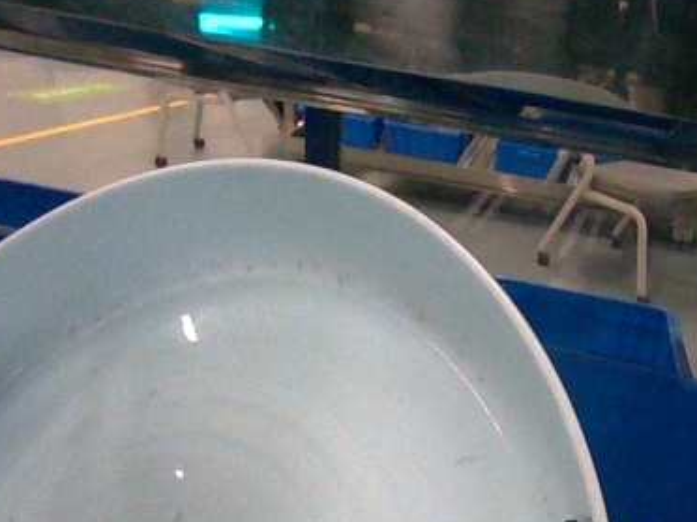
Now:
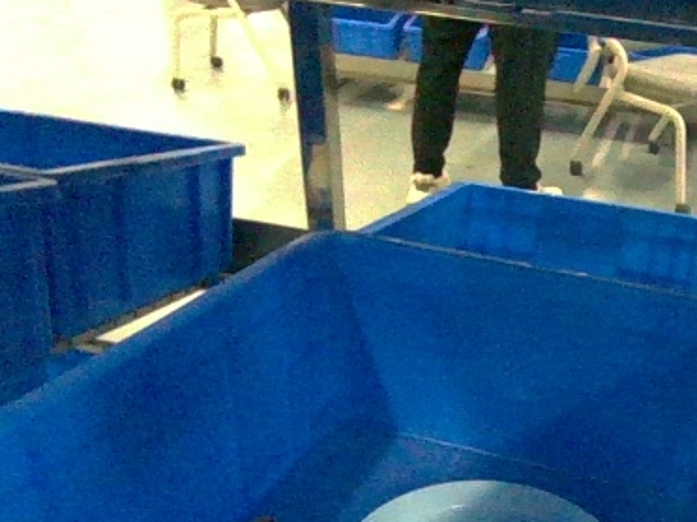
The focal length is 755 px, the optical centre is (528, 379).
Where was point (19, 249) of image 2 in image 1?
hidden
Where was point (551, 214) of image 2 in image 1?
[527, 299]
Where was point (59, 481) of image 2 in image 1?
hidden
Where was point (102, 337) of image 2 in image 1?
hidden
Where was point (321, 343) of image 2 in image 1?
hidden
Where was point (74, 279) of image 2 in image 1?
hidden
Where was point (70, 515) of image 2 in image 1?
out of view
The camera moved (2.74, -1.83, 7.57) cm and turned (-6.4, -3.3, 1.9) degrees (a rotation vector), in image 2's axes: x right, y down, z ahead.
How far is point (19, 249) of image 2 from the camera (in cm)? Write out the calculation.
In image 1: hidden, so can't triangulate
Depth ~ 66.3 cm
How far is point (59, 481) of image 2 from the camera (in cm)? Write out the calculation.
In image 1: hidden, so can't triangulate
Depth ~ 32.9 cm
